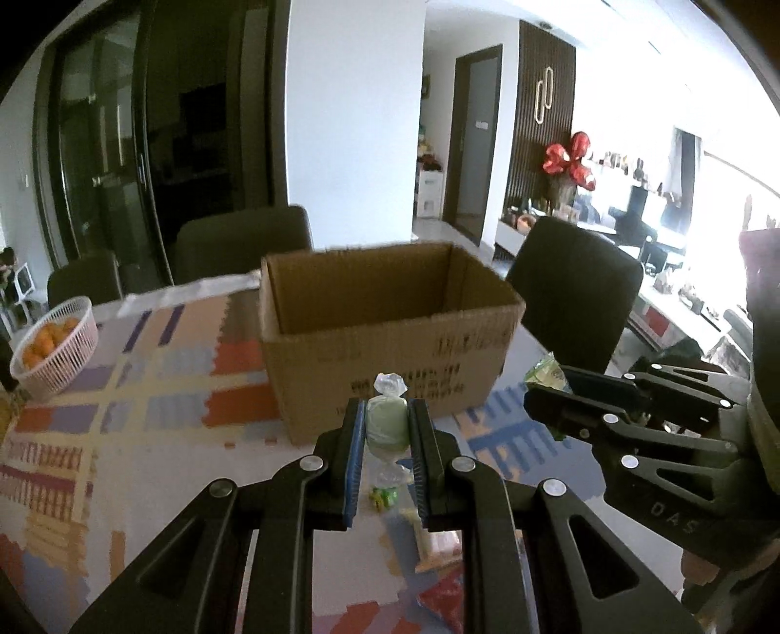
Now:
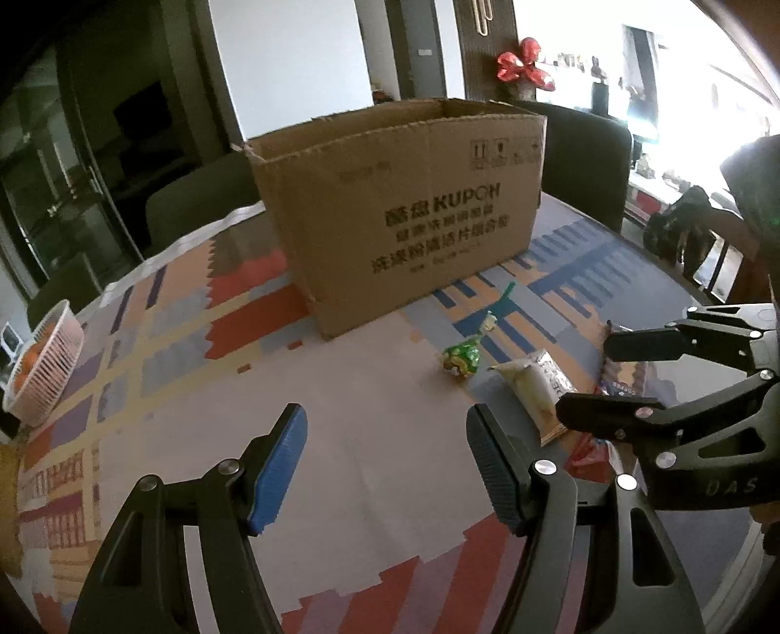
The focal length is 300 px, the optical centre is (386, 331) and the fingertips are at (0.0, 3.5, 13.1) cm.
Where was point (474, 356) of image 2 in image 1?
[391, 499]
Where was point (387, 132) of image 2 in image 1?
[362, 332]
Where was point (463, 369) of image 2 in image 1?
[381, 505]
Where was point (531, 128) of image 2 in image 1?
[503, 321]
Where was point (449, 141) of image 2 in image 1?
[416, 338]
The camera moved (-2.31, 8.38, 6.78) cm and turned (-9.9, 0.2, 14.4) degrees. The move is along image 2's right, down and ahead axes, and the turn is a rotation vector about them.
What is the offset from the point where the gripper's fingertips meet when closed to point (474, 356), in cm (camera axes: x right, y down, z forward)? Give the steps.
Match in image 1: (391, 499)
Lens distortion: too large to triangulate
Estimated depth: about 19.1 cm
Right of the camera: about 5.8 cm
Down from the camera: about 1.6 cm
From the fingertips = (right, down, depth) - fingertips = (5.8, 1.6, 19.1) - (0.0, 3.5, 13.1) = (5.8, -1.9, 6.0) cm
Between the fingers? no
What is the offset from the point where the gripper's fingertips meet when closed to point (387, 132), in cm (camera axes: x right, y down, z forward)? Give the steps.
Match in image 1: (362, 332)
Lens distortion: too large to triangulate
Estimated depth: about 14.7 cm
Right of the camera: about 0.1 cm
Down from the camera: about -11.6 cm
From the fingertips = (right, down, depth) - fingertips = (0.1, -11.6, 14.7) - (0.0, 3.5, 13.1) = (0.1, -15.1, 1.6) cm
Between the fingers? no
